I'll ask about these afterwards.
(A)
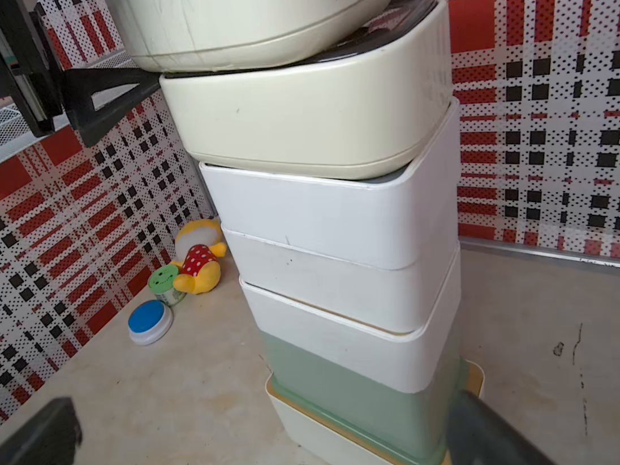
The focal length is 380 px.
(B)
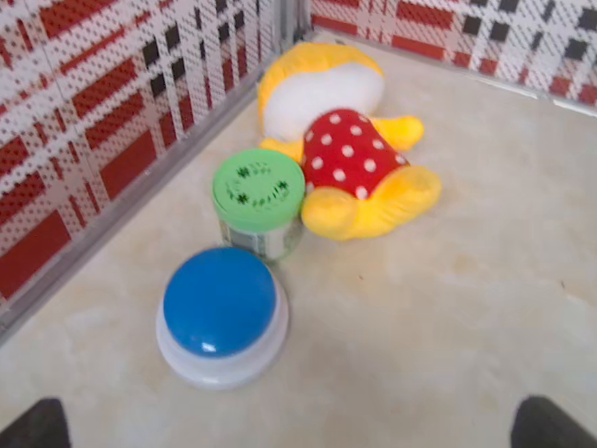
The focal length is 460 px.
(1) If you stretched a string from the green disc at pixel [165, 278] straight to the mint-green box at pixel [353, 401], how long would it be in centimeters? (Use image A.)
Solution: 50.6 centimetres
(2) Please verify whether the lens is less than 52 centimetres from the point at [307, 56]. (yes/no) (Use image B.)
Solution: yes
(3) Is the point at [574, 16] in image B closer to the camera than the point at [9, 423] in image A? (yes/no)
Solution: yes
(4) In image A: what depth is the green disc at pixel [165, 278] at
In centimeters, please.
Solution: 75.0 centimetres
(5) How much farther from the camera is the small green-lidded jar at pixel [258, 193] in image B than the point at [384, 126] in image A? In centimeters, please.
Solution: 12.3 centimetres
